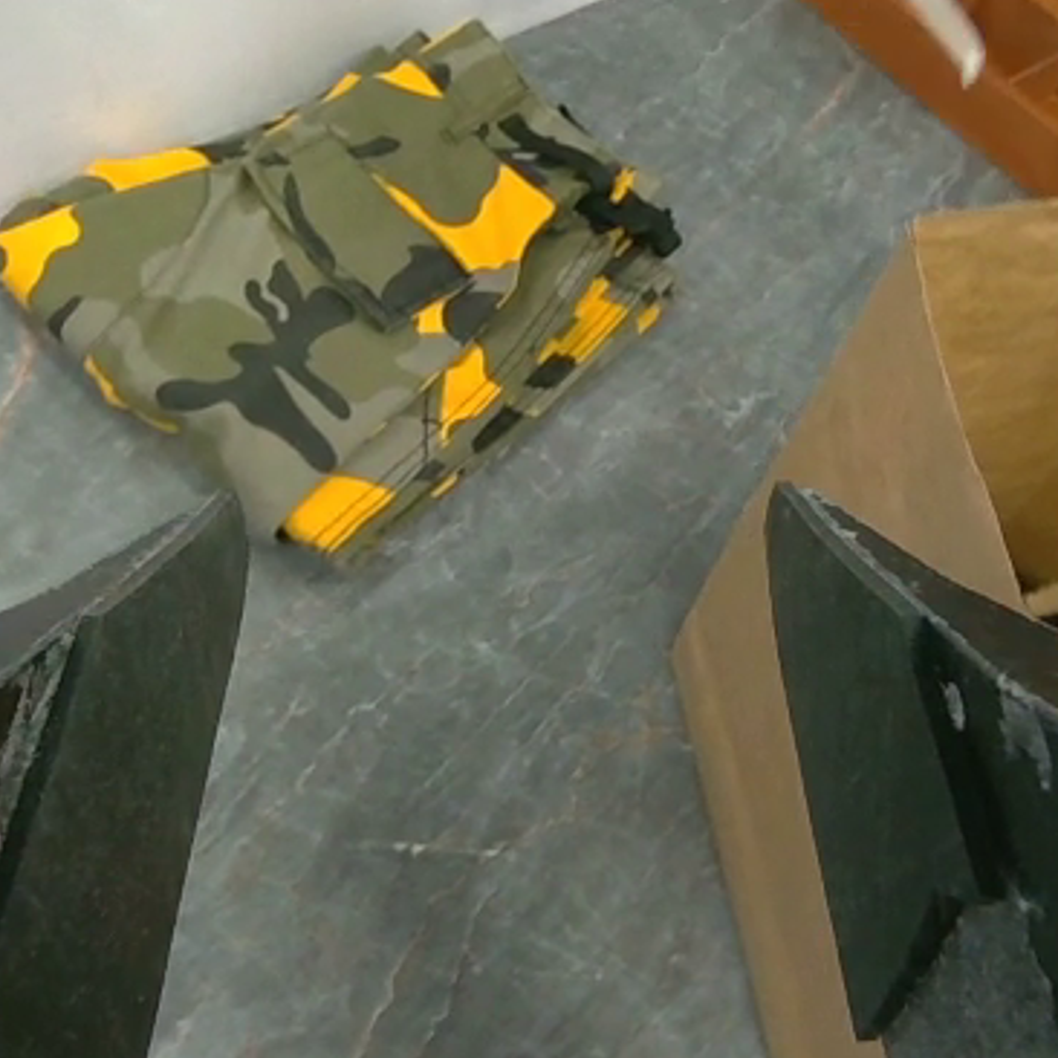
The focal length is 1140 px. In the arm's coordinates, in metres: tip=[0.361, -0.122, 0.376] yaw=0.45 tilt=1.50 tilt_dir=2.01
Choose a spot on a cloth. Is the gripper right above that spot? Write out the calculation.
Cloth: pixel (342, 293)
Where the gripper would land: (451, 958)
Offset right in the image ≈ -0.064 m
Offset up in the image ≈ 0.297 m
Image right, in the arm's axes = (cos(yaw), sin(yaw)) = (cos(0.45), sin(0.45)) = (0.900, 0.435)
Image up, in the arm's axes = (-sin(yaw), cos(yaw)) = (-0.435, 0.900)
Move = offset right * image right + offset up * image up = -0.064 * (0.900, 0.435) + 0.297 * (-0.435, 0.900) = (-0.187, 0.239) m
Goal = tip + move = (0.361, -0.122) + (-0.187, 0.239) = (0.174, 0.117) m
Length of the move = sqrt((-0.187)^2 + 0.239^2) = 0.303 m
Lined up (within 0.02 m)? 0.303 >= 0.02, so no
